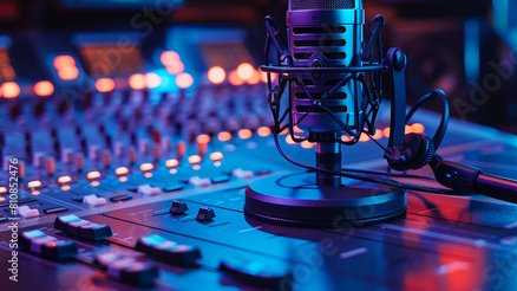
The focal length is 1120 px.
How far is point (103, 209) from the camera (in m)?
1.033
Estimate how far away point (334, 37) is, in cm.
99.4
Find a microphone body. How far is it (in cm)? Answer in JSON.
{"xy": [325, 41], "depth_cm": 100.0}
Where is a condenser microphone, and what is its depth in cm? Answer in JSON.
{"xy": [327, 101], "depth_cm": 100.2}
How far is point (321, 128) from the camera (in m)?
1.010
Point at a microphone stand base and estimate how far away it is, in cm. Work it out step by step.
Location: (321, 201)
Edge pixels: (246, 199), (406, 205)
Apparent size = √((406 − 246)² + (205 − 199)²) = 160 px
Physical size ≈ 14.1 cm
Depth = focal length × physical size ÷ apparent size = 1120 × 14.1 ÷ 160 = 98.7 cm
